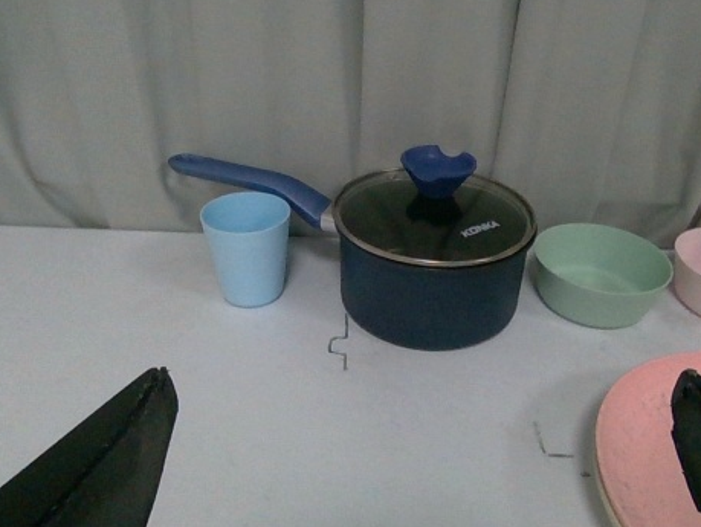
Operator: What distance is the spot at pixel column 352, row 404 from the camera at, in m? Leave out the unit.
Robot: 0.455
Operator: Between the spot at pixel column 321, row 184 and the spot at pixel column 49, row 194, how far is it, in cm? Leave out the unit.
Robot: 29.2
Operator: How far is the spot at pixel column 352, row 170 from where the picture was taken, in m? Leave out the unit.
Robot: 0.586
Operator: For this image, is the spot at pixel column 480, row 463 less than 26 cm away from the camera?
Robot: No
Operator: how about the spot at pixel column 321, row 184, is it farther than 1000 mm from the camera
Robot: No
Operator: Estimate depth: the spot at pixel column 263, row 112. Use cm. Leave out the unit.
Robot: 55.4
